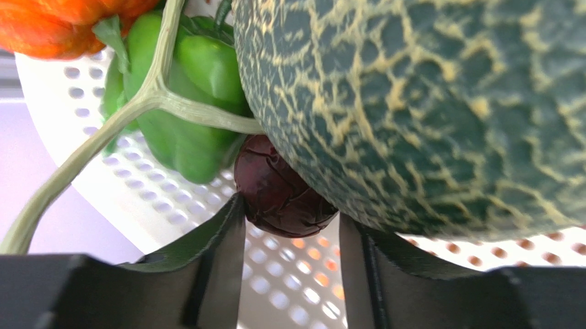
Q: Depth to the surface at (247, 144), please.
Options: 8cm | 34cm | 13cm | 21cm
A: 13cm
Q: Depth to the surface at (191, 177), please.
Options: 17cm | 43cm | 69cm | 27cm
A: 17cm
Q: Depth to the surface at (517, 126), please.
Options: 9cm | 2cm | 5cm | 19cm
A: 5cm
Q: Depth to the surface at (187, 79), please.
Options: 27cm | 56cm | 13cm
A: 13cm
Q: Depth to the surface at (260, 288), please.
Options: 9cm | 23cm | 14cm
A: 14cm
